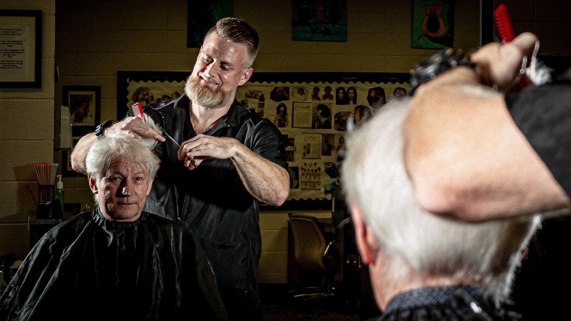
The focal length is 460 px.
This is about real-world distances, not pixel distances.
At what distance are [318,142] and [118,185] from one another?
3.51 metres

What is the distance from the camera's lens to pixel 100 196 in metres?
1.71

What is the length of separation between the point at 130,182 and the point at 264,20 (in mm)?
3607

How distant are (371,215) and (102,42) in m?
4.74

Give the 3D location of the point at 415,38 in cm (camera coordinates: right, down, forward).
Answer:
(143, -133, 508)

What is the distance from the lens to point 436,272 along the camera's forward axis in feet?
2.19

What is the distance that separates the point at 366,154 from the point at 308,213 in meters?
4.34

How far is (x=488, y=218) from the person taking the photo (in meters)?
0.49

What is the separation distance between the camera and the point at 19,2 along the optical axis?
268 cm

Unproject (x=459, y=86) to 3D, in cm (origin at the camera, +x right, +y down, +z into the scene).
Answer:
(20, -8, 53)

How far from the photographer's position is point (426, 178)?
1.61 feet

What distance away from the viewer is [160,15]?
15.8 feet

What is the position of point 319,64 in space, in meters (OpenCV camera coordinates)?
(0.37, -1.03, 5.00)

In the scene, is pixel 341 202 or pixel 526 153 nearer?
pixel 526 153

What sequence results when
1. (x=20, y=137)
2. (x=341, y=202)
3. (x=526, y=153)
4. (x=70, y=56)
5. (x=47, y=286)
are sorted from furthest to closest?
(x=70, y=56) > (x=341, y=202) > (x=20, y=137) > (x=47, y=286) > (x=526, y=153)

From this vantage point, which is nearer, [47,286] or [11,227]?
[47,286]

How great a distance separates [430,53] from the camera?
5117 mm

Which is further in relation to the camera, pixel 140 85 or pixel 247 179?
pixel 140 85

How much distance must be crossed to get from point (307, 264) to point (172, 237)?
2.71 m

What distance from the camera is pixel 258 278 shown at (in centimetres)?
490

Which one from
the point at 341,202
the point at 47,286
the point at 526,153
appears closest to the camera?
the point at 526,153

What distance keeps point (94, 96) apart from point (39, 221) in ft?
8.24

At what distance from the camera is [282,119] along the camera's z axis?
4996mm
